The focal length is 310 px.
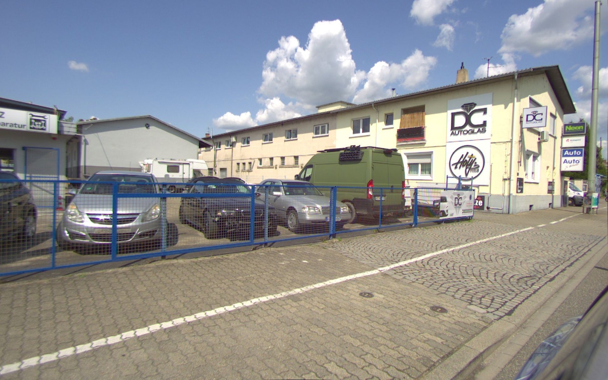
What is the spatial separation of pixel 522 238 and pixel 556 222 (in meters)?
6.70

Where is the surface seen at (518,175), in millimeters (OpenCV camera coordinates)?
(11591, -531, 16672)

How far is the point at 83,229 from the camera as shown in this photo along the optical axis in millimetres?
5167

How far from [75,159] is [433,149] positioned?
34.2 m

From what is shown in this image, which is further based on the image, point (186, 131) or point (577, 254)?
point (186, 131)

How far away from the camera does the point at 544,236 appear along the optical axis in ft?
30.6

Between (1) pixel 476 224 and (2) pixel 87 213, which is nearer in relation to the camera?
(2) pixel 87 213

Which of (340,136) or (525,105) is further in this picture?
(340,136)

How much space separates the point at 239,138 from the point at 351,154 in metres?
30.3

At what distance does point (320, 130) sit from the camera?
28370mm

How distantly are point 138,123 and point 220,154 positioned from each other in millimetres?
13153

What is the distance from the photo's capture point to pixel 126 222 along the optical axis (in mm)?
5359

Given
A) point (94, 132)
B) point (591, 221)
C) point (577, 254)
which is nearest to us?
point (577, 254)

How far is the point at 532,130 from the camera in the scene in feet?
58.9

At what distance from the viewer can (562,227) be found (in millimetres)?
11977

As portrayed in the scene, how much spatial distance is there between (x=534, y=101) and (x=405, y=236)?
624 inches

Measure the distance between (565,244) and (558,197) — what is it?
18536 millimetres

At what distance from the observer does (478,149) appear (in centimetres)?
1811

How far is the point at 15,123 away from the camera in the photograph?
1026cm

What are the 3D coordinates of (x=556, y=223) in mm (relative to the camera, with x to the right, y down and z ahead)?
(10666, 1494, 13044)

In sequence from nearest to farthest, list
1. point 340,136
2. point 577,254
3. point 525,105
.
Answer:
point 577,254
point 525,105
point 340,136

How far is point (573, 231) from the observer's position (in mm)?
10706

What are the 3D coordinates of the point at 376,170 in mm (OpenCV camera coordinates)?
(2495, -489, 10263)
